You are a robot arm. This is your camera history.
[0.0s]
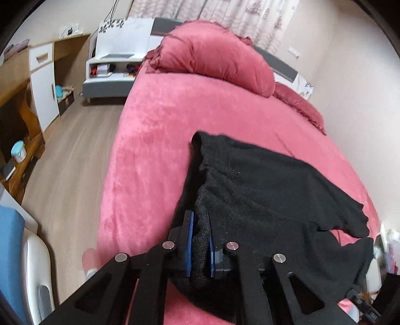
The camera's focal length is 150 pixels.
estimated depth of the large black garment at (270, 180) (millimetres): 293
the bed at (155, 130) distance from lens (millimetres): 339
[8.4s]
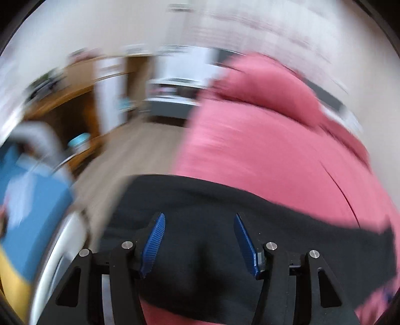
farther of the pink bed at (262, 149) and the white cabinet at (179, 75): white cabinet
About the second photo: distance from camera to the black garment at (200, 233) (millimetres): 179
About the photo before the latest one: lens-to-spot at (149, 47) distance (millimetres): 1068
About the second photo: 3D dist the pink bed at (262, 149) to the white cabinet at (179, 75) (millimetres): 1474
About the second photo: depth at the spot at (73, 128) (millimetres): 866
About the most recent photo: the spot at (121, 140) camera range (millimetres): 1231
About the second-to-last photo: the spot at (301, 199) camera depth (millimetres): 287
